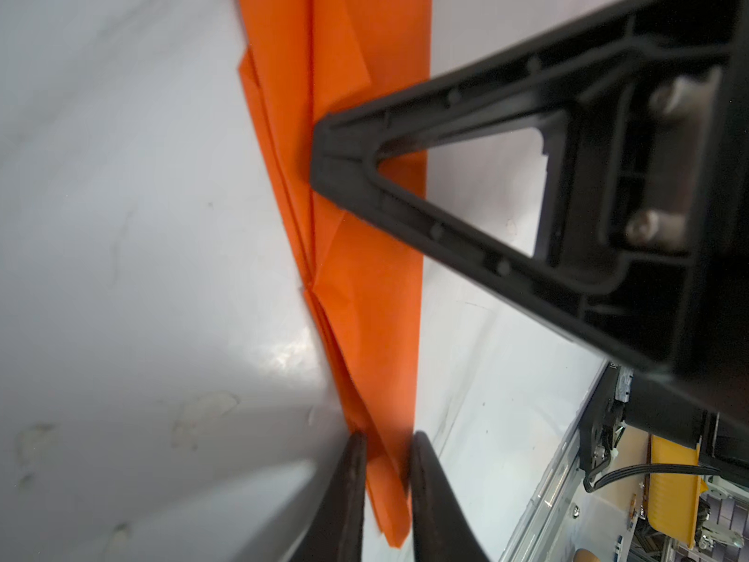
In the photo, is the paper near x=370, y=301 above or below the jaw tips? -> above
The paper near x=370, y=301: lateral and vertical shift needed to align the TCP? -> 0.4 cm to the left, 4.0 cm up
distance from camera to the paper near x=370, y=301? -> about 9.2 cm
